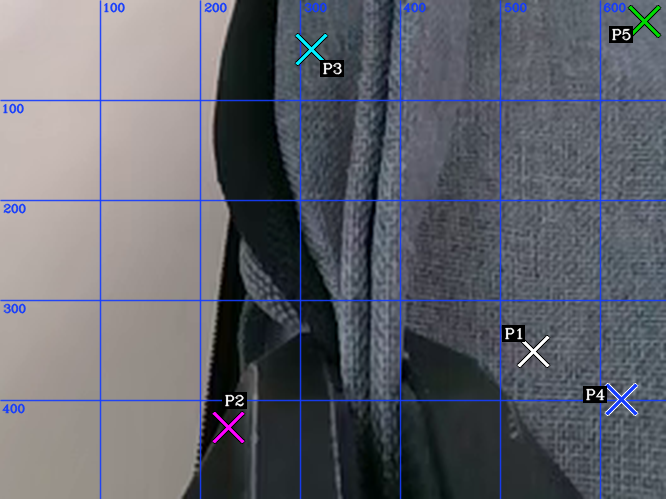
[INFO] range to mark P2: 3 inches
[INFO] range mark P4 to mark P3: 2 inches
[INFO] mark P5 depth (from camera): 6 inches
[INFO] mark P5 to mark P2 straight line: 4 inches
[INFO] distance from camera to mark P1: 4 inches
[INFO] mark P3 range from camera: 4 inches
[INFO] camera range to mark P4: 4 inches
